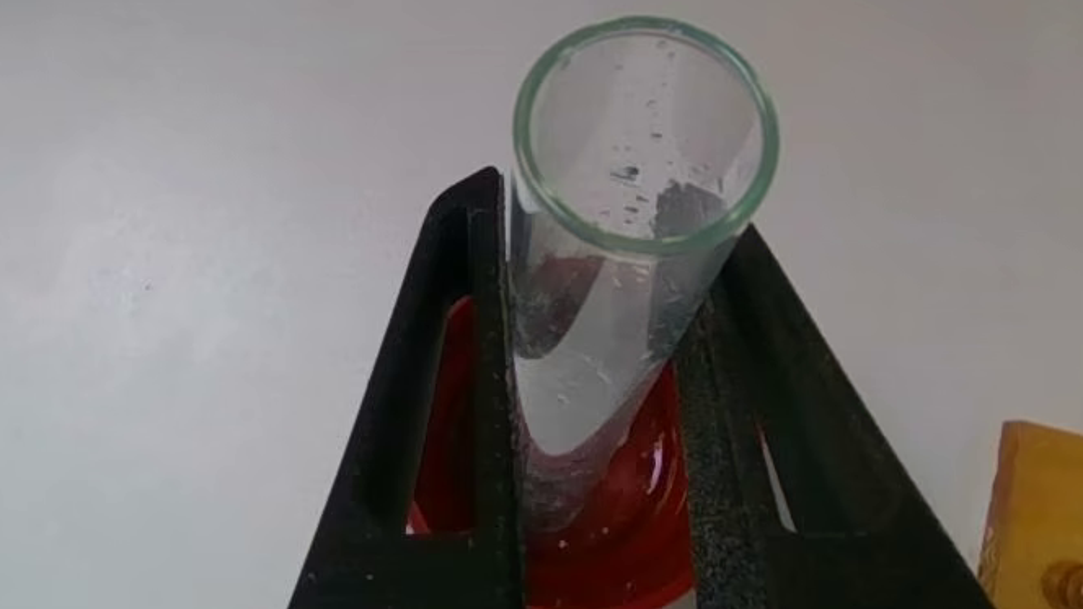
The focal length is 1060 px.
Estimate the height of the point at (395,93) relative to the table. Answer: ~0.0 centimeters
